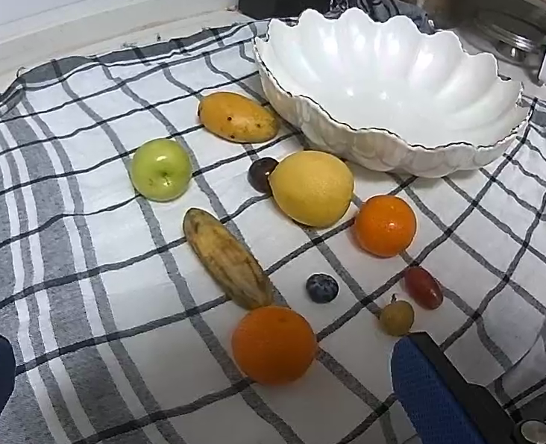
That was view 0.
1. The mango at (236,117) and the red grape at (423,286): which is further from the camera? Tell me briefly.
The mango is further away.
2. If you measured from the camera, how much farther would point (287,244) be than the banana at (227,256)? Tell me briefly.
Something like 4.4cm.
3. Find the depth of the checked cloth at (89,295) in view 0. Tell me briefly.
It's about 28.8cm away.
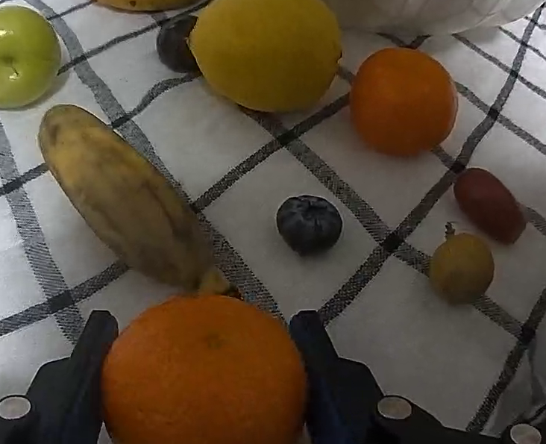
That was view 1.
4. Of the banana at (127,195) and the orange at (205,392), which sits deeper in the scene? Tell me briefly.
That's the banana.
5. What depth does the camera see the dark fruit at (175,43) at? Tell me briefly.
Somewhere near 20.1cm.
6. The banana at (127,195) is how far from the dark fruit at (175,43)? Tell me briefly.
Just about 10.0cm.
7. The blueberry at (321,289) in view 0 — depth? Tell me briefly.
The blueberry at (321,289) in view 0 sits about 29.9cm away.
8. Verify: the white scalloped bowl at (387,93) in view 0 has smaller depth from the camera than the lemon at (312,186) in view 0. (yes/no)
no
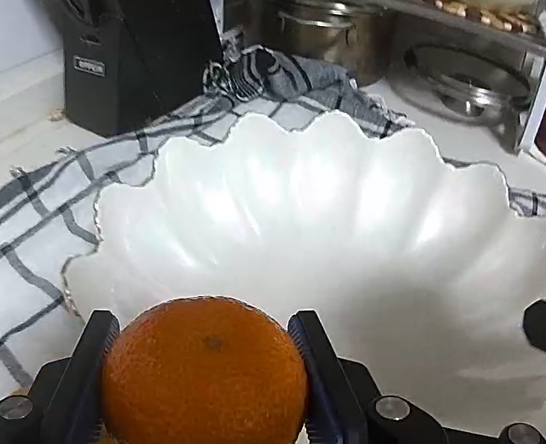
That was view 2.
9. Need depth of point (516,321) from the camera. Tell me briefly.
That's 25.4cm.
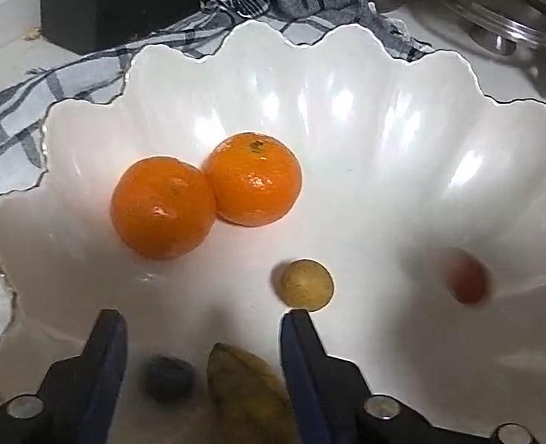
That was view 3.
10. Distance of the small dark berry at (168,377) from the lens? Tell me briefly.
Roughly 16.2cm from the viewpoint.
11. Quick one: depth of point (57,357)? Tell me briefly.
The depth is 13.1cm.
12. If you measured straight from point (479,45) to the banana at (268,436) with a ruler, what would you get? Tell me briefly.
About 45.7cm.
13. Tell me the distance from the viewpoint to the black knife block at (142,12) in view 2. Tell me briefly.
The depth is 34.9cm.
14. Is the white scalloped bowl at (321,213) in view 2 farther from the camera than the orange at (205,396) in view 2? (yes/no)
yes
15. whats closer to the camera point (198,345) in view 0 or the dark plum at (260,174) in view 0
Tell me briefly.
Pretty sure it's point (198,345) in view 0.
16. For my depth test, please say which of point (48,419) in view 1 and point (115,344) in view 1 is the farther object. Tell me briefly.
Point (115,344) in view 1 is the farther one.
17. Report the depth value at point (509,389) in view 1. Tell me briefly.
Maybe 13.1cm.
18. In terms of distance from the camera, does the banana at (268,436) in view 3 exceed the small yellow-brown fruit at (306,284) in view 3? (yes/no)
no
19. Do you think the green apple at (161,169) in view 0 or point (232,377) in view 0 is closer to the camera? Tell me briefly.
The nearer one is point (232,377) in view 0.
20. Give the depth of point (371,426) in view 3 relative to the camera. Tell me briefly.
7.6cm or so.
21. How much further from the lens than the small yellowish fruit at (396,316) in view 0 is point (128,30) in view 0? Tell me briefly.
31.1cm farther.
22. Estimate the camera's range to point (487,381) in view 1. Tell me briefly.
Its depth is about 13.2cm.
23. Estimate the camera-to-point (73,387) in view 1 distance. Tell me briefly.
7.9cm or so.
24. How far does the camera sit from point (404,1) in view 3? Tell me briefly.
About 46.2cm from the camera.
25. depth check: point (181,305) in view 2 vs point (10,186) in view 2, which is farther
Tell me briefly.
Probably point (10,186) in view 2.
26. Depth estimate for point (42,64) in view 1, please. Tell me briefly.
Point (42,64) in view 1 sits about 17.6cm away.
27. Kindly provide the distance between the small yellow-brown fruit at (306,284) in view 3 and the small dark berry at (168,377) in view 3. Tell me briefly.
~6.8cm
